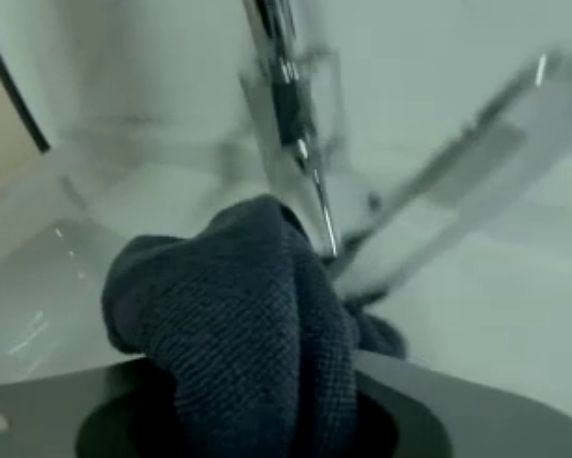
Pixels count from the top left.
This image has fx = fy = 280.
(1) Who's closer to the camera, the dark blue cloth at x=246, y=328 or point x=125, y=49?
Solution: the dark blue cloth at x=246, y=328
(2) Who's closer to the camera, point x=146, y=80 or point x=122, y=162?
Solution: point x=146, y=80
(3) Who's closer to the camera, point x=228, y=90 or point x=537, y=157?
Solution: point x=537, y=157
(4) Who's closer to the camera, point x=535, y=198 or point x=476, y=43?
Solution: point x=476, y=43
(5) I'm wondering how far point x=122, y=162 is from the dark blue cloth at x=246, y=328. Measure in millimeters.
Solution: 363 mm
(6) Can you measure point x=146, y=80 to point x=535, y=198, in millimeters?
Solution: 365 mm
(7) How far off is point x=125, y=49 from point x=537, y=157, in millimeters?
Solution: 382 mm
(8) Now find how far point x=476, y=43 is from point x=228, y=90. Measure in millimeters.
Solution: 185 mm
